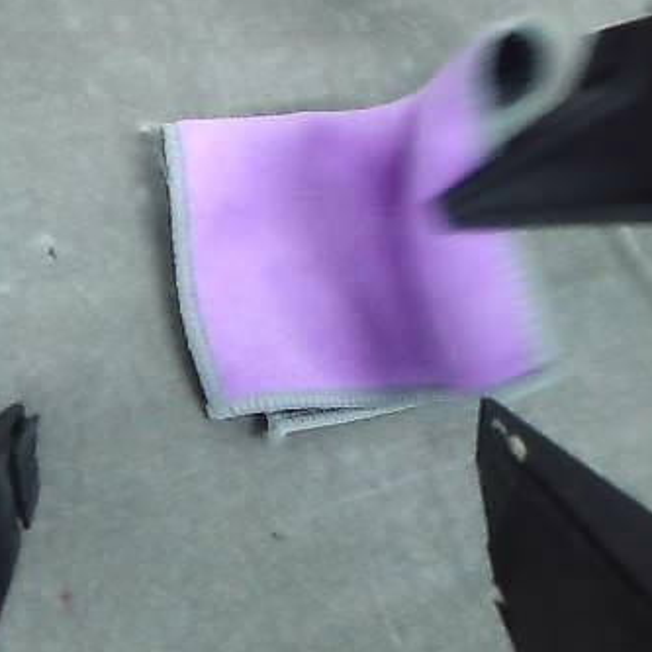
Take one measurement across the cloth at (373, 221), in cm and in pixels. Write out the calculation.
Actual size ≈ 11.9 cm
Edges: (351, 111), (410, 403)
Size in the image = sqrt((410 - 351)^2 + (403 - 111)^2) = 298 px
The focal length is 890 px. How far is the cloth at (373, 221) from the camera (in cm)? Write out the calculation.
Depth = focal length * actual size / size in the image = 890 * 11.9 / 298 = 35.5 cm
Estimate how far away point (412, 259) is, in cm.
31.7
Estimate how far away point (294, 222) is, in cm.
33.4
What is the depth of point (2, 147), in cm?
32.9
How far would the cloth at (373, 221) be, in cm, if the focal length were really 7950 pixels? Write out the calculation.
Depth = focal length * actual size / size in the image = 7950 * 11.9 / 298 = 317.5 cm
